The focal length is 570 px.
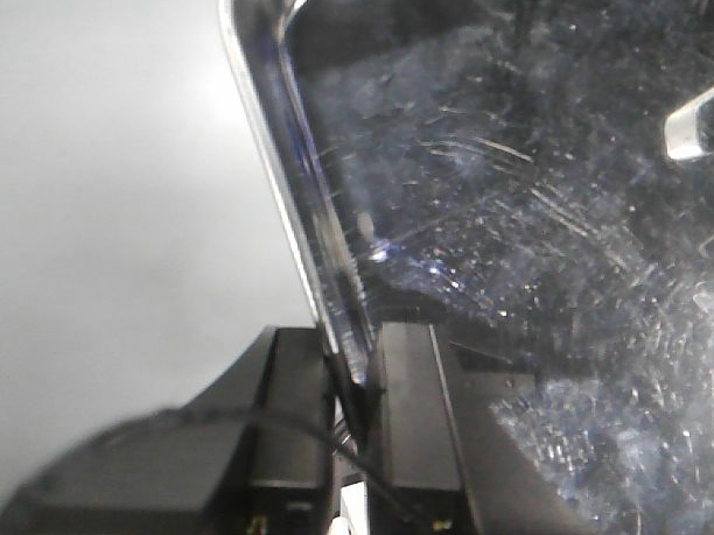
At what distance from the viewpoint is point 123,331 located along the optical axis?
95.3 cm

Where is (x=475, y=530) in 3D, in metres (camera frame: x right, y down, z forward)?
(0.013, 0.030, 0.067)

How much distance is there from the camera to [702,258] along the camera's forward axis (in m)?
0.172

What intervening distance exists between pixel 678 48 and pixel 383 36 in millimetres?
87

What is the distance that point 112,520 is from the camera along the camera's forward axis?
0.057 metres

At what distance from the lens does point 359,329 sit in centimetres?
16.2

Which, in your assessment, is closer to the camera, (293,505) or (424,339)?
(293,505)

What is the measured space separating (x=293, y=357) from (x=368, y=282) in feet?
0.178

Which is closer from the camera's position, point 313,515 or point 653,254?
point 313,515

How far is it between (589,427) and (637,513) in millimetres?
29

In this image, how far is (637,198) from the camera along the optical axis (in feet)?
0.564

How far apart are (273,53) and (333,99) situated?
21mm

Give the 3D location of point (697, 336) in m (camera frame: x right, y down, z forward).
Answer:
(0.099, 0.020, 0.173)

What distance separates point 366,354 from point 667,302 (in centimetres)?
9.1

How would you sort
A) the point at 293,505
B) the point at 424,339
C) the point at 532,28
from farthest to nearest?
1. the point at 532,28
2. the point at 424,339
3. the point at 293,505

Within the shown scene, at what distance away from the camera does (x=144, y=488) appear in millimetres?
63

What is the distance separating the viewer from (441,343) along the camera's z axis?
0.117 metres

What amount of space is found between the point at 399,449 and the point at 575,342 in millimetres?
107

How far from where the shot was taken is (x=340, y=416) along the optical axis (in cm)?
11.3

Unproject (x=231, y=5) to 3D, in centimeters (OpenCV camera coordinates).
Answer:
(-3.2, -6.8, 14.6)

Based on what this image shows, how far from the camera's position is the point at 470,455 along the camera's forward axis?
0.084 meters

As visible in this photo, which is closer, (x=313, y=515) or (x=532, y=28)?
(x=313, y=515)

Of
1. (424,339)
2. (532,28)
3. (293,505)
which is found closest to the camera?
(293,505)
